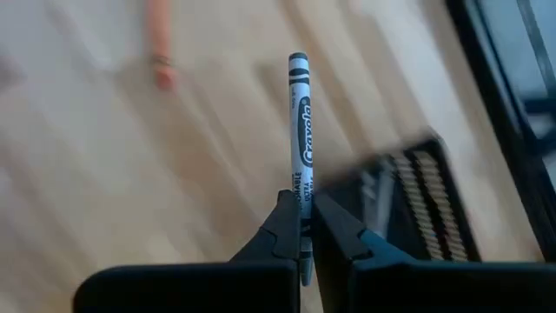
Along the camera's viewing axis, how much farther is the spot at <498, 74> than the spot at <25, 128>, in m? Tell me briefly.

Roughly 0.074 m.

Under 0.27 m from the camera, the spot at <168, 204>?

yes

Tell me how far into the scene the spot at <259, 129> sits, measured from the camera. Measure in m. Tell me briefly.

Looks like 0.220 m.

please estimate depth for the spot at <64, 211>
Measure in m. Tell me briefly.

Estimated at 0.191 m.

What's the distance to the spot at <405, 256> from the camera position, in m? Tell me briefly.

0.062 m or so.

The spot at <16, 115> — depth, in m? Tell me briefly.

Looks like 0.180 m.

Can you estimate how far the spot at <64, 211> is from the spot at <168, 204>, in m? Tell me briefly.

That's roughly 0.067 m.

